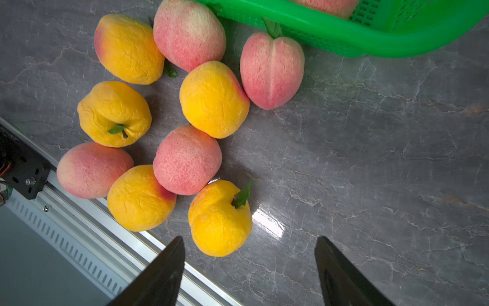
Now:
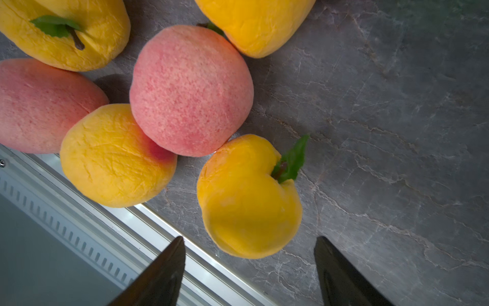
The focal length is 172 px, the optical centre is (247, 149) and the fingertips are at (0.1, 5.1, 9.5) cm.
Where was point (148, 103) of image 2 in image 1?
[164, 168]
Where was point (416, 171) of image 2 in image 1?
[325, 197]
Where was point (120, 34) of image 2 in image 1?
[146, 126]
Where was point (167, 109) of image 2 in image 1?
[173, 171]
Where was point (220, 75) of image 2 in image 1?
[200, 152]
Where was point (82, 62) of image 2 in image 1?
[123, 142]
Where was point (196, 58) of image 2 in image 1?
[188, 146]
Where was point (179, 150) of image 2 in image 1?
[178, 191]
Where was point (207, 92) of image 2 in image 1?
[193, 161]
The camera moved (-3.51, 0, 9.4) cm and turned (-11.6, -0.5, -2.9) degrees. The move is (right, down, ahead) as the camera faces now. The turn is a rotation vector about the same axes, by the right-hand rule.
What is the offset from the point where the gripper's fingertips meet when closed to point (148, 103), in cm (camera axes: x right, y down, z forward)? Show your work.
Same point in image 1: (164, 168)
Lens distortion: small, but non-square pixels can throw off triangulation
Depth by eye ≈ 9.8 cm
Right of the camera = (x − centre x) × depth / focal length = (148 − 247) × 9.8 / 172 = -5.6 cm
Down from the camera = (y − centre y) × depth / focal length = (103 − 149) × 9.8 / 172 = -2.6 cm
From the fingertips = (right, down, depth) − fingertips = (-5.6, -2.6, 9.8) − (0.1, 5.1, 9.5) = (-5.7, -7.7, 0.3) cm
Between the fingers? no
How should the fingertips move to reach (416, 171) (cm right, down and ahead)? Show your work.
Same point in image 1: (325, 197)
Lens distortion: small
Corrected for the turn = (325, 197) rotated by (11.6, 0.5, 2.9) degrees = (322, 165)
Disparity in x = 322 − 416 = -94 px
Pixels from centre = 322 − 247 = 75 px
Depth = (focal length × move right − pixels from centre × move ahead) / disparity = (172 × (-3.51) − 75 × 9.4) / (-94) = (-603.72 − 705) / (-94) = -1308.72 / (-94) = 13.9 cm
Right of the camera = (x − centre x) × depth / focal length = (416 − 247) × 13.9 / 172 = 13.7 cm
Down from the camera = (y − centre y) × depth / focal length = (171 − 149) × 13.9 / 172 = 1.8 cm
From the fingertips = (right, down, depth) − fingertips = (13.7, 1.8, 13.9) − (0.1, 5.1, 9.5) = (13.6, -3.3, 4.4) cm
Between the fingers? no
